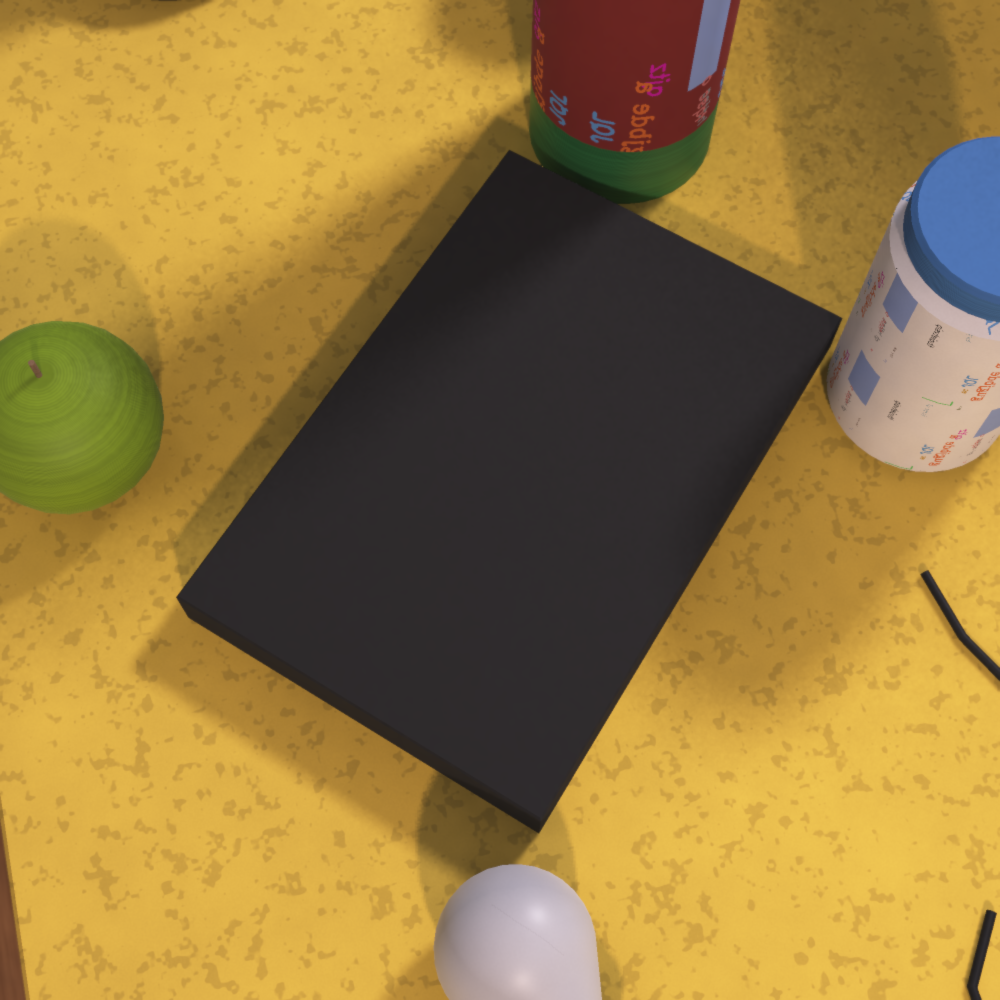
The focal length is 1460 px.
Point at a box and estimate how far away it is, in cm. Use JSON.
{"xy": [513, 484], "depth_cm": 60.1}
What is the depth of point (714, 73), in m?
0.628
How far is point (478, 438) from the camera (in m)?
0.609
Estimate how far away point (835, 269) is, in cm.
67.4
